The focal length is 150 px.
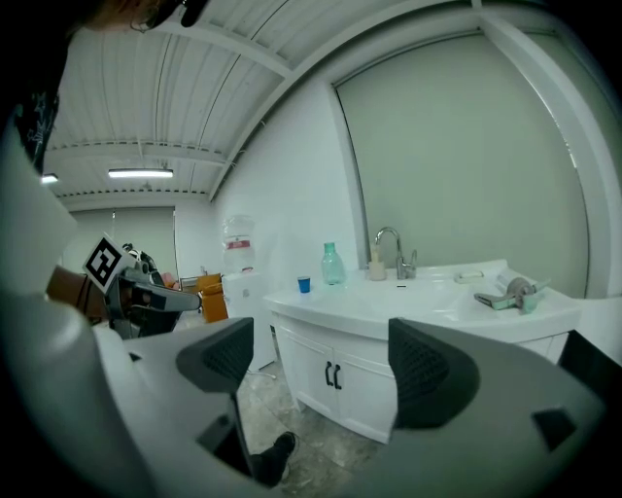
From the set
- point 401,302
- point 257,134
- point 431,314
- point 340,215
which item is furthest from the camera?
point 257,134

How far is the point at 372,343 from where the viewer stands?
1.094 feet

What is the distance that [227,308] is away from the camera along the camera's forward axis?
1.068 meters

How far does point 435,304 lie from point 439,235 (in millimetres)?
520

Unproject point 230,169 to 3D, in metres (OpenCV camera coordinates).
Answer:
(-1.714, -1.564, 2.560)

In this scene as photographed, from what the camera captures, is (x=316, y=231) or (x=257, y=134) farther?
(x=257, y=134)

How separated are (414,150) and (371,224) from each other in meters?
0.554

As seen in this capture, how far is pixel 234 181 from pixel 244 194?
65.3cm

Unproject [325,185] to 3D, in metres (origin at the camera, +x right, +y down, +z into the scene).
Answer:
(0.074, -0.435, 1.001)

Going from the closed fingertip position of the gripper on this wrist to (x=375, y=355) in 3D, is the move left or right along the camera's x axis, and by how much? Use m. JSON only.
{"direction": "right", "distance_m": 0.173}

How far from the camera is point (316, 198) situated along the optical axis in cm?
106.6

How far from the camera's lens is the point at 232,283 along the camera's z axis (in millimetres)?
998

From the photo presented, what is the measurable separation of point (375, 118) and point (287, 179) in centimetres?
90.2

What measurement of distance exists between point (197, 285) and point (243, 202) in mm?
2301

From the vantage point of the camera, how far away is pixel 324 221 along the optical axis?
3.374 feet

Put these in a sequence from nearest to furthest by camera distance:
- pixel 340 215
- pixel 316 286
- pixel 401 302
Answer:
pixel 401 302, pixel 316 286, pixel 340 215

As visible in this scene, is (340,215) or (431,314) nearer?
(431,314)

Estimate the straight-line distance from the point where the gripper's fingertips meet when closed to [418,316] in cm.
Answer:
35.1

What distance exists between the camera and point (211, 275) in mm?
3006

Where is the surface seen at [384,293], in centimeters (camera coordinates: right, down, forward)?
(28.1, 19.0, 54.4)

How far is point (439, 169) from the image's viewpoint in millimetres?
627

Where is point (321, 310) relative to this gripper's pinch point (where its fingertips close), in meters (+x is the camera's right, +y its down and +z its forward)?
(0.027, 0.147, 0.324)

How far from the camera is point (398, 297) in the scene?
0.477 m

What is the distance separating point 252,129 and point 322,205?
1.737 m

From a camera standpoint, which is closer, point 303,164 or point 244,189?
point 303,164

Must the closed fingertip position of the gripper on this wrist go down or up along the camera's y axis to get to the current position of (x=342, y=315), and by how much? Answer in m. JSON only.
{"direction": "down", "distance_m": 0.137}

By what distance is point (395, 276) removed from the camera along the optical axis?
0.695m
